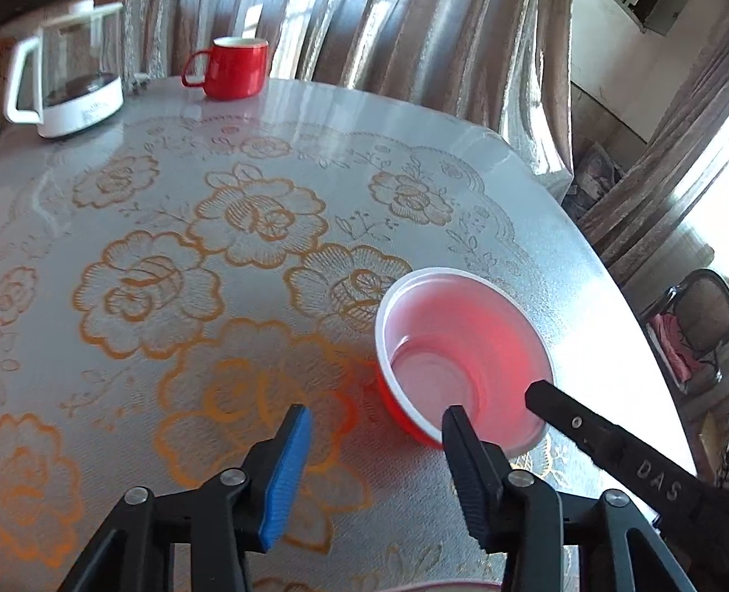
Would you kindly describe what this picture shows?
A black gripper with a blue pad on one finger reaches toward a pink bowl on a table with a floral-patterned cover, with a red mug and a glass coffee pot with a white handle farther back in front of shiny curtains.
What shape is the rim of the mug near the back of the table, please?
Round
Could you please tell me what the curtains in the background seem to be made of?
They seem to be made of a shiny, satin-like fabric.
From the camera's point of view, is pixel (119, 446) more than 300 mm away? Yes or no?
no
